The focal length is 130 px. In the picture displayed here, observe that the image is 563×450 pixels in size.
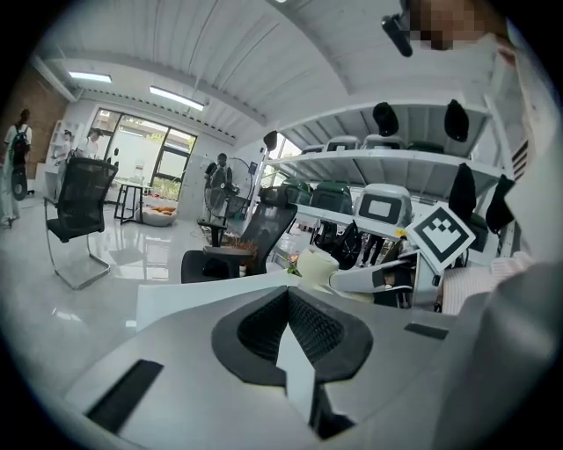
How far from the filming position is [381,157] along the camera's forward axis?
0.614 metres

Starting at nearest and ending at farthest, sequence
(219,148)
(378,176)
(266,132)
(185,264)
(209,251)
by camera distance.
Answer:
(209,251), (185,264), (378,176), (266,132), (219,148)

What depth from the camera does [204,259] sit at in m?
0.836

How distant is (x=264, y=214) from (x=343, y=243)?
635 mm

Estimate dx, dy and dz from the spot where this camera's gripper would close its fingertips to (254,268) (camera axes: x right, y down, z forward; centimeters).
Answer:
(-19.6, 24.1, 70.9)

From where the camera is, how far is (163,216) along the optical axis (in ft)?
6.968

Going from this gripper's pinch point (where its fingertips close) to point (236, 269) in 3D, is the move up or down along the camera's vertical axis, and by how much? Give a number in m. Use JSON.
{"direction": "down", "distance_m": 0.179}

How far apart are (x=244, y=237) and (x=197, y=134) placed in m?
4.022

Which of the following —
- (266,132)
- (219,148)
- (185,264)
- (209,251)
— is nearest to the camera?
(209,251)

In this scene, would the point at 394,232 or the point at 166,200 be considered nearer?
the point at 394,232

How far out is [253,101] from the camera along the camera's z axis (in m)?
2.001

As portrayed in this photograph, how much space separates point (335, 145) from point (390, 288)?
3.654 ft

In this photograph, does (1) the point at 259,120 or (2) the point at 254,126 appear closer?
(1) the point at 259,120

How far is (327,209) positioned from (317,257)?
30.87 inches

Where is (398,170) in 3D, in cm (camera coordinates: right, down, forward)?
(77.5, -35.4, 70.3)

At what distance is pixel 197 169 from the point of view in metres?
3.035

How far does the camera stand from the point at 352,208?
92.9cm

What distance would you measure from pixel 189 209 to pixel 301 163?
3347mm

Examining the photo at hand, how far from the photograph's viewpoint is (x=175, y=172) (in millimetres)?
3092

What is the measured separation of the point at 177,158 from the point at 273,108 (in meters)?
3.051

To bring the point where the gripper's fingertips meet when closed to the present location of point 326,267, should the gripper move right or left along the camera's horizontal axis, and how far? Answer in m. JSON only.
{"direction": "right", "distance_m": 0.061}

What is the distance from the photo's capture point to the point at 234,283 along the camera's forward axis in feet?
1.401

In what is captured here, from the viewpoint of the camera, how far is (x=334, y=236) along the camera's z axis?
1746 mm

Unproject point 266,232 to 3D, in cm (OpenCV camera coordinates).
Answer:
(-12.4, 6.7, 91.6)

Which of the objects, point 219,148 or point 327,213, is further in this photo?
point 219,148

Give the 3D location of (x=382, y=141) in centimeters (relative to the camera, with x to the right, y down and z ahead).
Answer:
(66.6, -55.0, 69.4)

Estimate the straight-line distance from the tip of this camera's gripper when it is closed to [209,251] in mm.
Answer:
522
